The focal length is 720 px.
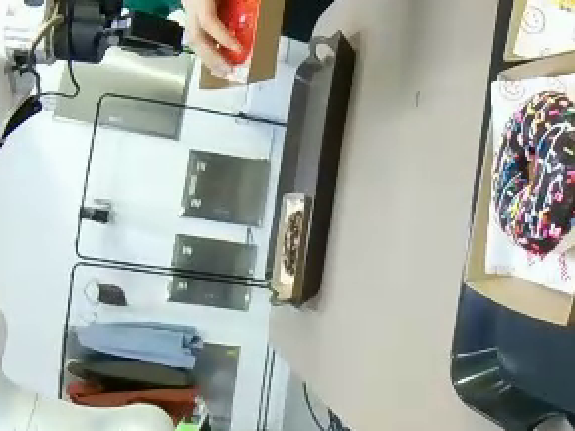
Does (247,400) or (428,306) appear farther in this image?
(247,400)

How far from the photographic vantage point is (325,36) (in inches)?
45.02

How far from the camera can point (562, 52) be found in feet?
1.26

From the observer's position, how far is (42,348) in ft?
13.75

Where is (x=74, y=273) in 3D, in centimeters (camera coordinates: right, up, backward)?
(-128.9, -33.7, -422.6)

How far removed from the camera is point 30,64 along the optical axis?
75.3cm

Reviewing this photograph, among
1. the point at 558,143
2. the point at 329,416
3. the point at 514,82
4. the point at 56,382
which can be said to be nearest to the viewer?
the point at 558,143

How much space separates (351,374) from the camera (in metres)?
0.77

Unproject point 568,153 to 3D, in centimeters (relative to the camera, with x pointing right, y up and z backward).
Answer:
(14.6, 3.3, -35.7)

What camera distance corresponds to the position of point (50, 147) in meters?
4.22

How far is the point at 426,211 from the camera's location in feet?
2.08

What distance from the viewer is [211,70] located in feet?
2.33

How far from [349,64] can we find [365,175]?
0.684ft

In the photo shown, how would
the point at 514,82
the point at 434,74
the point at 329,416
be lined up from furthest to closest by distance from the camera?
the point at 329,416 > the point at 434,74 > the point at 514,82

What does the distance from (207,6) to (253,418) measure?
12.798 feet

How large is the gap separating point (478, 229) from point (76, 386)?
413.9 cm

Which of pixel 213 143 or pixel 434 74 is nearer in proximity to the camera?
pixel 434 74

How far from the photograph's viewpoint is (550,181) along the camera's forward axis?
367mm

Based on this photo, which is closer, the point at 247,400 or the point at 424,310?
the point at 424,310

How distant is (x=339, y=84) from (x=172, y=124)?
3.46m

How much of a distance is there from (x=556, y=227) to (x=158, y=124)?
4.09 meters

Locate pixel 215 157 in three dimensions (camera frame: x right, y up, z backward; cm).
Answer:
(-43.7, 34.6, -434.4)

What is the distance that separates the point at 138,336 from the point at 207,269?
582 millimetres
